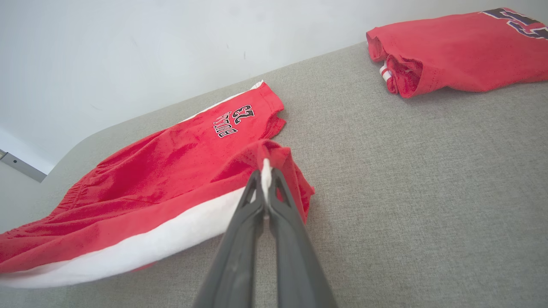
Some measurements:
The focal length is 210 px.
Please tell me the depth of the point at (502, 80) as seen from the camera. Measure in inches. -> approx. 8.4 in
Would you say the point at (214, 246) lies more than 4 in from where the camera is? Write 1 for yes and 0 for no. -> 1
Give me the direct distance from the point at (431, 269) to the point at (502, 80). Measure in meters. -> approx. 0.222 m
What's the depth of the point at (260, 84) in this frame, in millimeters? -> approx. 351 mm
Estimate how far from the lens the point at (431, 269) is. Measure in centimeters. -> approx. 14.4 cm
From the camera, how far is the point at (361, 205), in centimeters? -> approx. 18.6 cm
